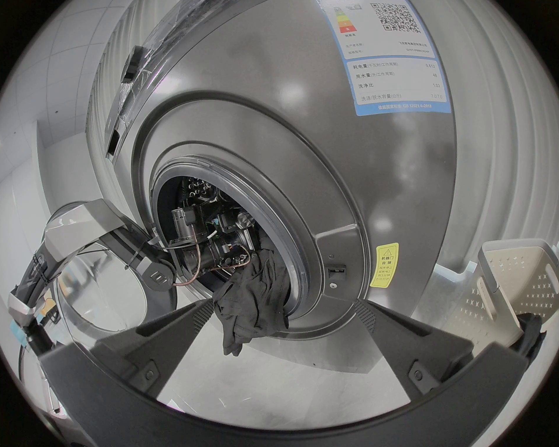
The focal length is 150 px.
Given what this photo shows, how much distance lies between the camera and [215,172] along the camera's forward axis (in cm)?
14.0

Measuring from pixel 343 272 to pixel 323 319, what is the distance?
0.119 m

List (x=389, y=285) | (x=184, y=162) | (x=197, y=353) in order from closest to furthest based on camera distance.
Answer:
(x=389, y=285), (x=184, y=162), (x=197, y=353)

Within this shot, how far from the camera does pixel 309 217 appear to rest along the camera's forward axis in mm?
131

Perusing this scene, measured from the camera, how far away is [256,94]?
8.7cm

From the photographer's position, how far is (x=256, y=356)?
43.9 centimetres

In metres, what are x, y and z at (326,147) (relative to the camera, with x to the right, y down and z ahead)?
(0.031, -0.049, 0.091)

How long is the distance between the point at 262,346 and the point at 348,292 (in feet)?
1.388

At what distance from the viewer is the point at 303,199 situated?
0.406 ft

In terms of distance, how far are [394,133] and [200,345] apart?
2.747 feet

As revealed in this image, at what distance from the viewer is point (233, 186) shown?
139 millimetres

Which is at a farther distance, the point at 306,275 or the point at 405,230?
the point at 306,275

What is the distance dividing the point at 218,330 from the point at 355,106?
78.5 cm

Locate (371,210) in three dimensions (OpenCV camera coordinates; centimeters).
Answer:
(6.6, -0.9, 9.9)

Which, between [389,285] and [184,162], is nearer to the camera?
[389,285]

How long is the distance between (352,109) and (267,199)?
0.096m

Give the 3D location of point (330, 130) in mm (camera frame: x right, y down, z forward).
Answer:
(32, -58, 84)

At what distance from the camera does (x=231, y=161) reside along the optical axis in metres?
0.133

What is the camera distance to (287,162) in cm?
11.2

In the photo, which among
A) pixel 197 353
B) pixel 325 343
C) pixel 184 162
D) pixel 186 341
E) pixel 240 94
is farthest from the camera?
pixel 197 353

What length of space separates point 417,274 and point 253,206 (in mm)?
164

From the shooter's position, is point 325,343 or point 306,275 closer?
point 306,275

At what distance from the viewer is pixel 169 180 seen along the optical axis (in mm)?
207
